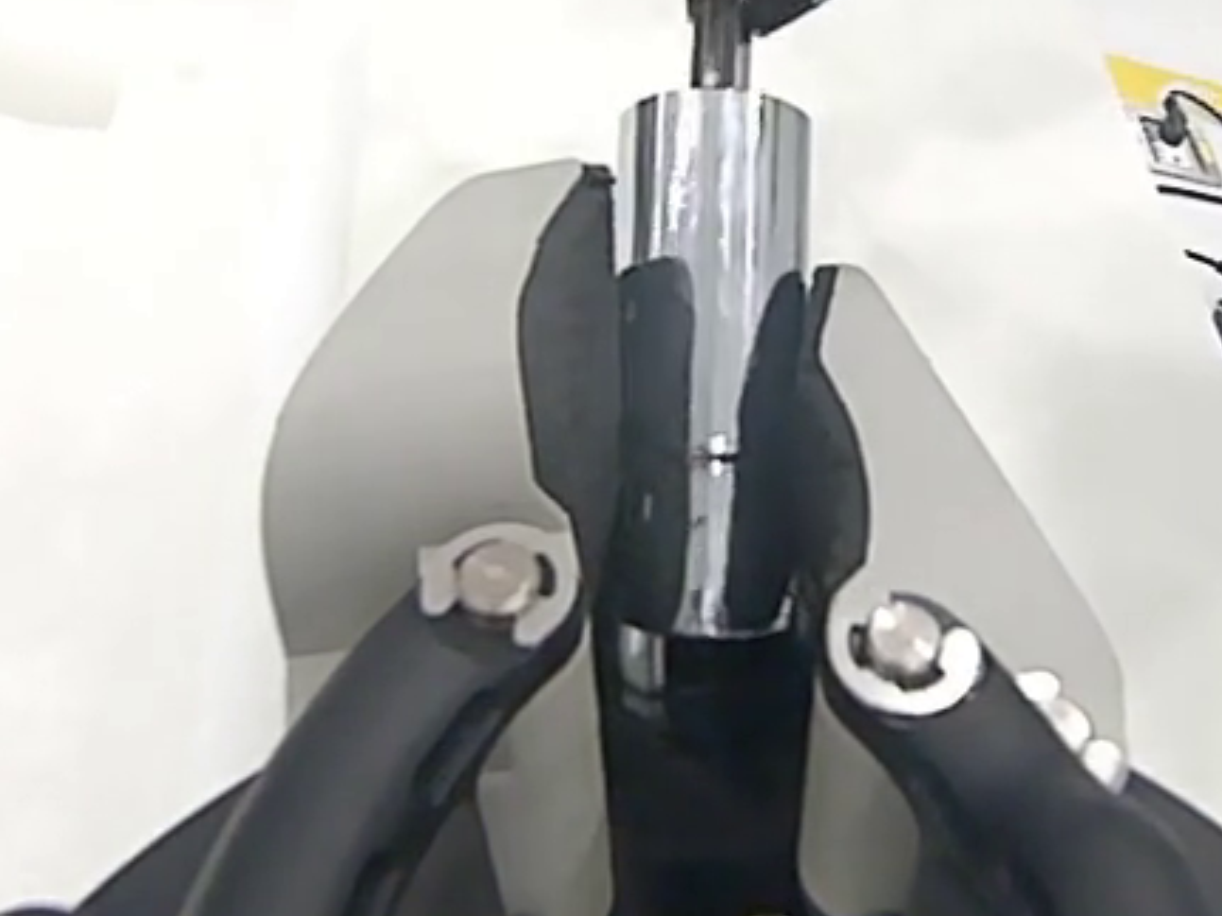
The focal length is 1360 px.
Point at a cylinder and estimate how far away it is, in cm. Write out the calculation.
Location: (707, 214)
Edge pixels: (699, 637), (716, 87)
Apparent size = sqrt((716 - 699)^2 + (637 - 87)^2) = 550 px
Physical size: about 4.8 cm
Depth = focal length * physical size / apparent size = 1360 * 4.8 / 550 = 11.9 cm
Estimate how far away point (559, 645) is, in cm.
8.8
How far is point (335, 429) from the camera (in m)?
0.101
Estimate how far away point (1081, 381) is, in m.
0.398
